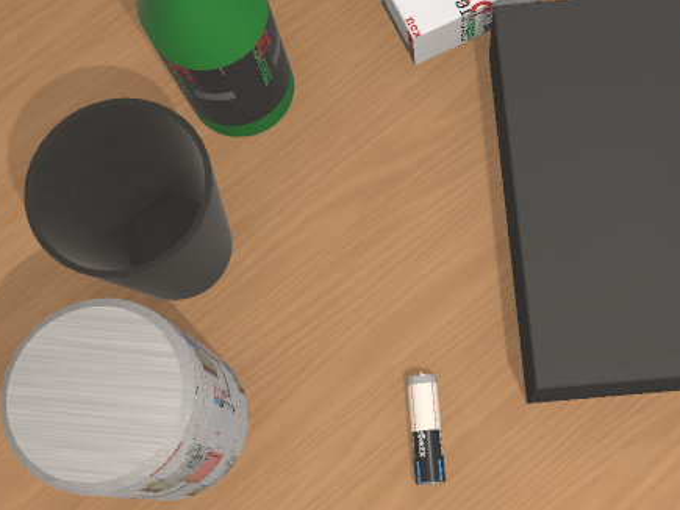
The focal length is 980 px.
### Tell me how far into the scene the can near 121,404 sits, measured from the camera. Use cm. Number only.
36.8

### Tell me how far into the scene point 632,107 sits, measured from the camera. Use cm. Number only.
43.8

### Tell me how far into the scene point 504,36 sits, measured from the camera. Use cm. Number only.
45.3

